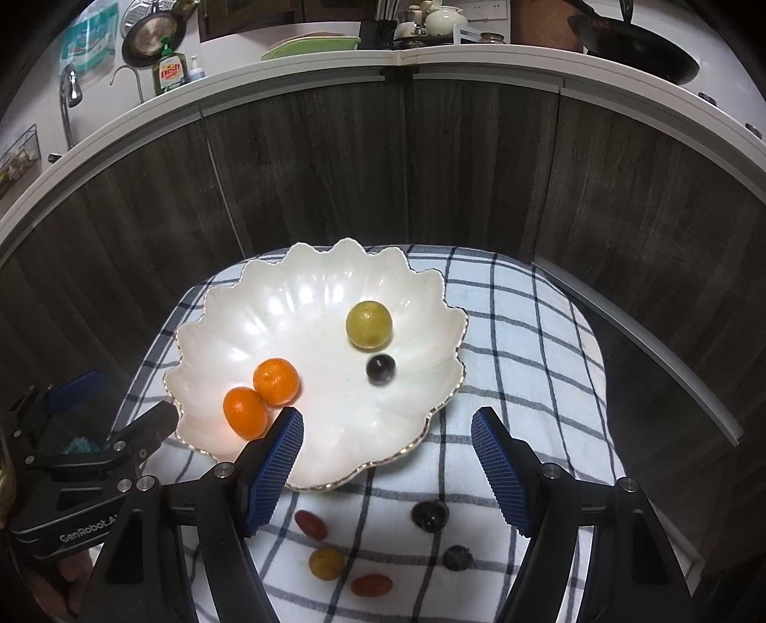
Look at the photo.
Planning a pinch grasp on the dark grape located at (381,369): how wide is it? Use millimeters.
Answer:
Around 27 millimeters across.
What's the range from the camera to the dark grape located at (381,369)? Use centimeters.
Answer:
26.8 centimeters or so.
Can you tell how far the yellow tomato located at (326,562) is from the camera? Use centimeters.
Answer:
15.5 centimeters or so.
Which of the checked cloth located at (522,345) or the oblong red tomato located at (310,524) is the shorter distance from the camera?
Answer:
The oblong red tomato is nearer.
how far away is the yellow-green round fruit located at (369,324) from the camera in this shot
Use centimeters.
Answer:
I'd say 28.0 centimeters.
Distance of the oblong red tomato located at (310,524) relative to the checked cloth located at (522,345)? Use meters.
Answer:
roughly 0.267 meters
